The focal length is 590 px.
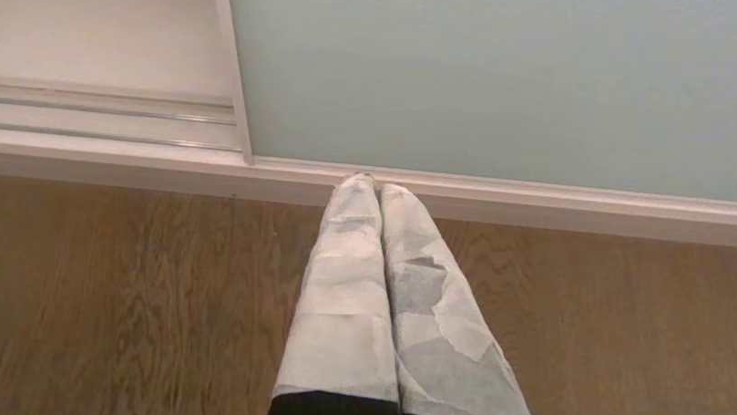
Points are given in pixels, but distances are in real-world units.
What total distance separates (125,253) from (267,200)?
203 millimetres

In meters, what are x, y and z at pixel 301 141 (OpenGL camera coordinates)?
(-0.082, 0.078, -0.700)

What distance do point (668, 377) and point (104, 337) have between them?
0.709 m

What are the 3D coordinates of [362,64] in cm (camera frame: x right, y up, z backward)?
(-0.8, 13.9, -57.6)

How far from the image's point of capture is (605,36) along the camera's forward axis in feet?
1.744

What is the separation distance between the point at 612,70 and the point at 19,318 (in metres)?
0.725

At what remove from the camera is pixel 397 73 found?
58.4cm

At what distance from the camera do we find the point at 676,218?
0.784m

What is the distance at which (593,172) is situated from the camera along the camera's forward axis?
28.32 inches

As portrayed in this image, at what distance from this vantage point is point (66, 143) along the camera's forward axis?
73.3cm

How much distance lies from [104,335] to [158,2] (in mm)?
488

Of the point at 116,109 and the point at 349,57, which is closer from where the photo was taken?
the point at 349,57

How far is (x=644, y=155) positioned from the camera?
0.685 metres

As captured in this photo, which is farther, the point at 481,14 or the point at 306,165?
the point at 306,165

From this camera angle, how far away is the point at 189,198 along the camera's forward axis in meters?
0.795

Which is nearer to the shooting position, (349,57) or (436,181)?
(349,57)

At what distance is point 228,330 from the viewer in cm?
71.5

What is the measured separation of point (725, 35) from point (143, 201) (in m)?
0.681

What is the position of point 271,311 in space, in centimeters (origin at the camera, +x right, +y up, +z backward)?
(-12.6, -13.3, -73.3)

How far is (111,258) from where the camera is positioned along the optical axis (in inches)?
29.15

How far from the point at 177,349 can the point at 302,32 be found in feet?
1.346
